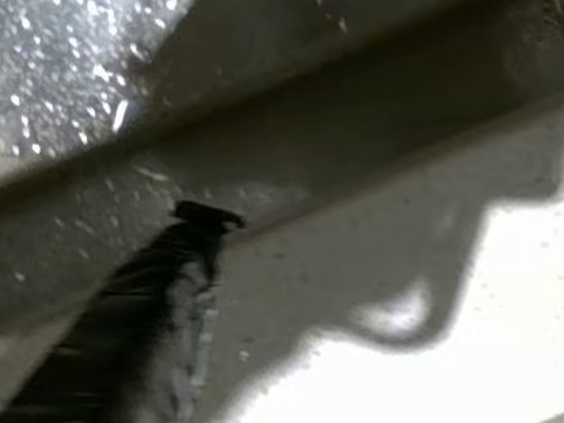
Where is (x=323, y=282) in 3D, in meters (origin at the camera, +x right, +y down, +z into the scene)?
(0.013, 0.022, 0.270)

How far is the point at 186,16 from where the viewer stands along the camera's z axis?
1.531ft

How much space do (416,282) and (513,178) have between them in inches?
1.70

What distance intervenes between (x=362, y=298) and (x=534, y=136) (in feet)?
0.23

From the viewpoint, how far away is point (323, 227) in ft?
0.87

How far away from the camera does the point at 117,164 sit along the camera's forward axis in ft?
1.58

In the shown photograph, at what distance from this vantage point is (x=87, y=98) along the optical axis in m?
0.48

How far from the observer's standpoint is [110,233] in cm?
46.8

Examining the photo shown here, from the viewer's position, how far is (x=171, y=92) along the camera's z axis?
1.568ft

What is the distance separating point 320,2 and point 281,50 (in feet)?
0.10

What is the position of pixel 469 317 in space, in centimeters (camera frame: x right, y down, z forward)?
(6.0, 3.4, 27.5)

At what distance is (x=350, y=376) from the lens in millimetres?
279

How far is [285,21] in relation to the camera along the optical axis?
468 mm

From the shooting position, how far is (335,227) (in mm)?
265

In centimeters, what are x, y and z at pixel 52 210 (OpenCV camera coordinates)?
(-11.7, 0.1, 48.0)
